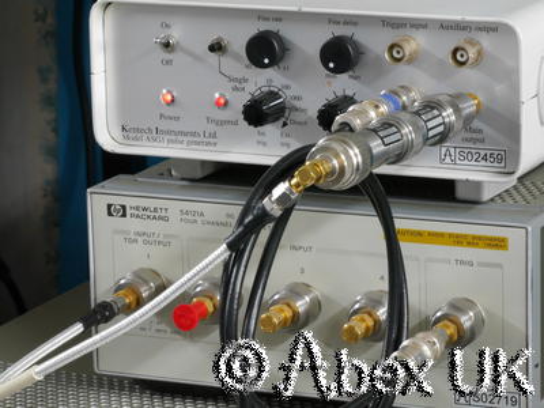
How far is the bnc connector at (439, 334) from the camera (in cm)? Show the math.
Endpoints: (413, 363), (478, 304)
Actual size ≈ 3.7 cm
Size in pixels = sqrt((478 - 413)^2 + (363 - 304)^2) = 88 px
Focal length ≈ 2630 px
Depth = focal length * actual size / size in pixels = 2630 * 3.7 / 88 = 110.6 cm
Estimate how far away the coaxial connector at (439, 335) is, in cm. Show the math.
Endpoints: (415, 363), (479, 304)
Actual size ≈ 3.7 cm
Size in pixels = sqrt((479 - 415)^2 + (363 - 304)^2) = 87 px
Depth = focal length * actual size / size in pixels = 2630 * 3.7 / 87 = 111.9 cm
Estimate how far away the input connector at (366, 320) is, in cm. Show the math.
Endpoints: (372, 290), (372, 341)
Actual size ≈ 2.2 cm
Size in pixels = 341 - 290 = 51 px
Depth = focal length * actual size / size in pixels = 2630 * 2.2 / 51 = 113.5 cm
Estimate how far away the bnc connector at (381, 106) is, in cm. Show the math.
Endpoints: (330, 128), (417, 89)
Actual size ≈ 4.1 cm
Size in pixels = sqrt((417 - 330)^2 + (128 - 89)^2) = 95 px
Depth = focal length * actual size / size in pixels = 2630 * 4.1 / 95 = 113.5 cm
